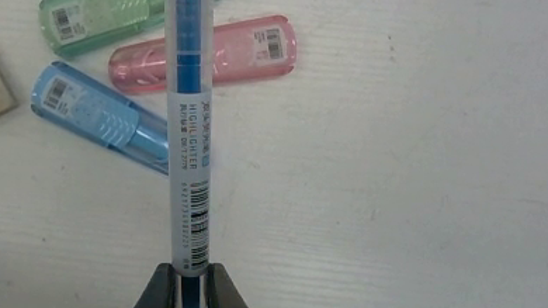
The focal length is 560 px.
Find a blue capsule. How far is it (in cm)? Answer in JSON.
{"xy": [96, 111], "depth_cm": 24.8}
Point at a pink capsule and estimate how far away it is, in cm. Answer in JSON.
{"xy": [243, 48], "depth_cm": 24.7}
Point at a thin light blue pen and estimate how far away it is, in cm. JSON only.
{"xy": [187, 65], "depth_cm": 11.8}
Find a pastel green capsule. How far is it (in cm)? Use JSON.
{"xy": [117, 9], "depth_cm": 24.3}
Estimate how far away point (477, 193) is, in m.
0.27
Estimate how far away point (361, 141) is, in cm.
26.7
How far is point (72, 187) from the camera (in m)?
0.27
